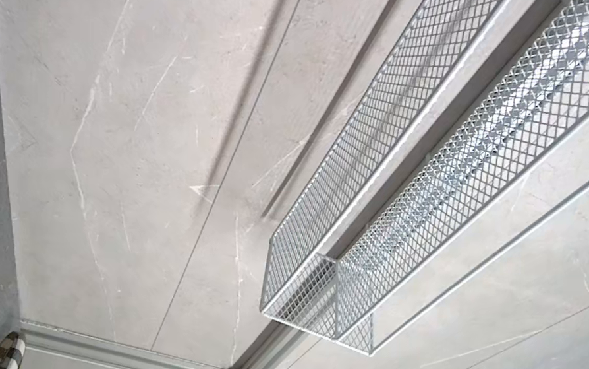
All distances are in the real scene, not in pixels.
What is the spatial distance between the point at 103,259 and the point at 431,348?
0.527 metres

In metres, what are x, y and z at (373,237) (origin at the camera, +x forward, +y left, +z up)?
(0.513, -0.082, -0.056)

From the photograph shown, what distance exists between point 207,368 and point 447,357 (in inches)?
16.66

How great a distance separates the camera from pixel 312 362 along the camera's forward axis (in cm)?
79.2

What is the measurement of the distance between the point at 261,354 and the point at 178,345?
15.5 cm

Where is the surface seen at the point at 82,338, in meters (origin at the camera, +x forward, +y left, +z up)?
(0.739, 0.392, -0.264)

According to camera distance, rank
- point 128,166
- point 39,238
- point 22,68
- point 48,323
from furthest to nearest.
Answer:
point 48,323
point 39,238
point 128,166
point 22,68

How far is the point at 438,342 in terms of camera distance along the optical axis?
2.399 ft

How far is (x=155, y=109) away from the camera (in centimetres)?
41.8

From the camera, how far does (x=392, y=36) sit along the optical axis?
1.269 ft

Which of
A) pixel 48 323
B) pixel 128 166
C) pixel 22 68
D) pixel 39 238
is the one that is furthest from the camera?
pixel 48 323

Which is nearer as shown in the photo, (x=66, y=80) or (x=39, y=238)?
(x=66, y=80)

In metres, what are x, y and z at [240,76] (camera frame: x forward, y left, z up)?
(0.401, 0.052, 0.088)

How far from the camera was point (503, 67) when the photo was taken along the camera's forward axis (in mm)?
408

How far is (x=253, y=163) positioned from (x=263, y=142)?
28 mm

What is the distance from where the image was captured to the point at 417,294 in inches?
24.73

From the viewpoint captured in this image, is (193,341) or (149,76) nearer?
(149,76)

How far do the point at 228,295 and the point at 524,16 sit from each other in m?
0.461

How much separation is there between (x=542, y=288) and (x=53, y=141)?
2.015 ft

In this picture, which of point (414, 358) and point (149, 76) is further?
point (414, 358)

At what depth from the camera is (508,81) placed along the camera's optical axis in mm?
386

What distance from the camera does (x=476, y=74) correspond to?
41.3 centimetres

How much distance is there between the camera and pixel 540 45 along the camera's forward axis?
1.205ft
